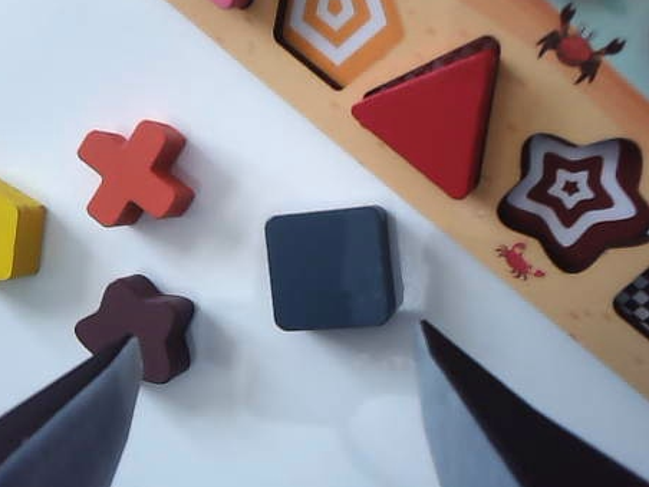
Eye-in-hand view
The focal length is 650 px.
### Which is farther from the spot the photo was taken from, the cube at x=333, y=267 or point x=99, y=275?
Point x=99, y=275

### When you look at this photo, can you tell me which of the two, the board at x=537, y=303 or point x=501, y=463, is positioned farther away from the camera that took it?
The board at x=537, y=303

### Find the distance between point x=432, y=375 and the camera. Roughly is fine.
107 mm

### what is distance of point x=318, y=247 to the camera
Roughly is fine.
172 mm

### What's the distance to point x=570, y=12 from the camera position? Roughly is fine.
145 mm

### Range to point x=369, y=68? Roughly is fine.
171 mm

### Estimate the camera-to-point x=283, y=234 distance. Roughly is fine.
177 mm

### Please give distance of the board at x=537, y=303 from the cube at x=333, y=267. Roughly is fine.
54 mm

